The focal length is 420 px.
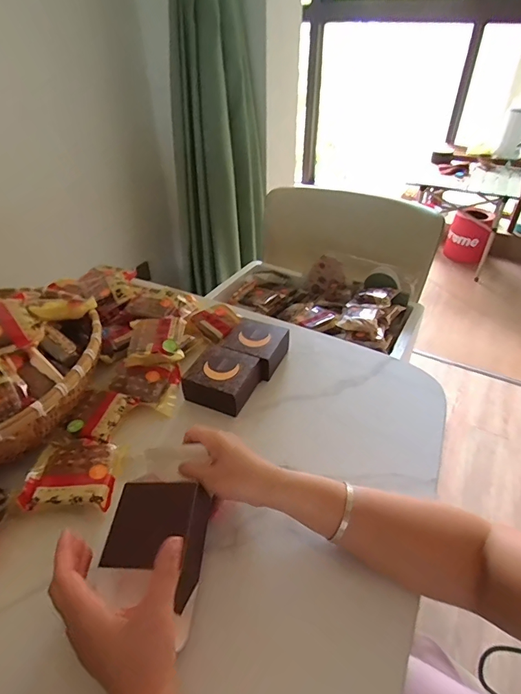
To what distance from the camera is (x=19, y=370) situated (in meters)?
0.50

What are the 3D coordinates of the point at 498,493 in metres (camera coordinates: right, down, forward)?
(0.722, 0.445, 1.267)

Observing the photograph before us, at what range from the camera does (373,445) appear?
0.57m

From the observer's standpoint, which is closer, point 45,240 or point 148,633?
point 148,633

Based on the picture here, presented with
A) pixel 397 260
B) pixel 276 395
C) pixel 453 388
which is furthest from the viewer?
pixel 453 388

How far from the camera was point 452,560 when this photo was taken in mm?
396

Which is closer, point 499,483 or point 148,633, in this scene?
point 148,633

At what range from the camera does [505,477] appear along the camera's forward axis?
1318 millimetres

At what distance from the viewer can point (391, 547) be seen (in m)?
0.41

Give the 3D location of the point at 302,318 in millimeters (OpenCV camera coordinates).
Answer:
(92, -62, 903)

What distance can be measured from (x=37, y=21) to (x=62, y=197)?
53.4cm

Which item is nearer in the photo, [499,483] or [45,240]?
[499,483]

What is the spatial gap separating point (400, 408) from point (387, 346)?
0.26m

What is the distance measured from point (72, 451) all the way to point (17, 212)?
1.19 metres

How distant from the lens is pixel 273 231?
3.650ft

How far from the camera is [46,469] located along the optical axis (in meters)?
0.49

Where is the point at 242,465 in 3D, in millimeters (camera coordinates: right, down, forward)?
(-19, 125, 441)

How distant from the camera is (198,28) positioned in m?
1.16

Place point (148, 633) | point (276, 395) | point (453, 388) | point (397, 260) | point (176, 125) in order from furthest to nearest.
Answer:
point (453, 388), point (176, 125), point (397, 260), point (276, 395), point (148, 633)

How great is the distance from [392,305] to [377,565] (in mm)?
602

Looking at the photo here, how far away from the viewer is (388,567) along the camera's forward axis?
1.348ft

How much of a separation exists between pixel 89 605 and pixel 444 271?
6.887 feet

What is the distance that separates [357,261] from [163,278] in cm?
104.1
